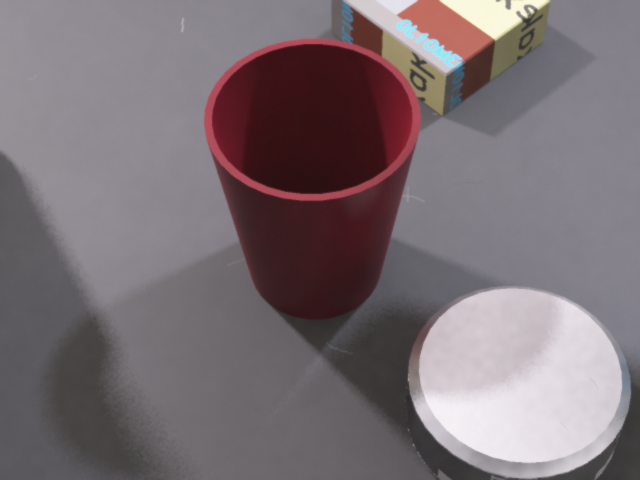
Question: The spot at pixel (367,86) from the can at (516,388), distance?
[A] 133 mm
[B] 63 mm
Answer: A

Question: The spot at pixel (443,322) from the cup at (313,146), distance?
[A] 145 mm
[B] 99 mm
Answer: B

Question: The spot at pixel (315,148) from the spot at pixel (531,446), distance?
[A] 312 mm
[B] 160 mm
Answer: B

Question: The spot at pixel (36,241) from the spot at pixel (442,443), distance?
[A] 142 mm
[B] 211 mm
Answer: B

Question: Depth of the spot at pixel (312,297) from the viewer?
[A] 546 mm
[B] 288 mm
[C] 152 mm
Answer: A

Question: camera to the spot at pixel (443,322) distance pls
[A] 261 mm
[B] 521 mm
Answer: B

